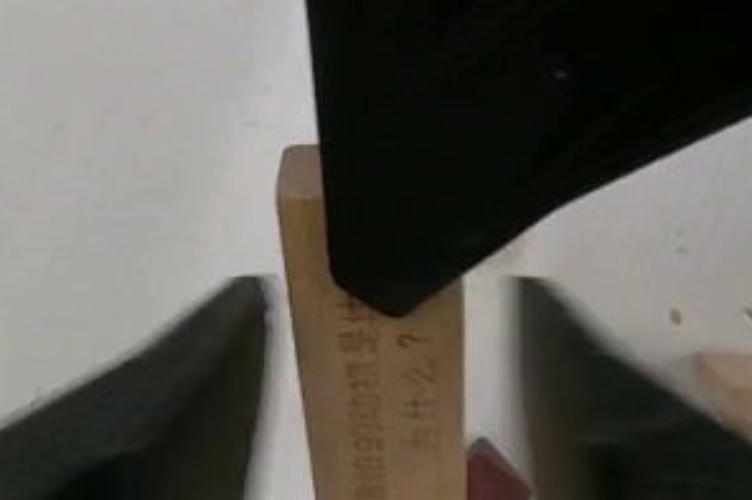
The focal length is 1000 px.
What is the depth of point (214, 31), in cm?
39.1
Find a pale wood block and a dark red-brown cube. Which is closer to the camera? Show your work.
Pale wood block: pixel (379, 376), depth ≈ 15.4 cm
Dark red-brown cube: pixel (499, 491), depth ≈ 36.3 cm
Depths: 15.4 < 36.3
Answer: pale wood block
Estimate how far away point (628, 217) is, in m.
0.369
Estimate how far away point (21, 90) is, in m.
0.401
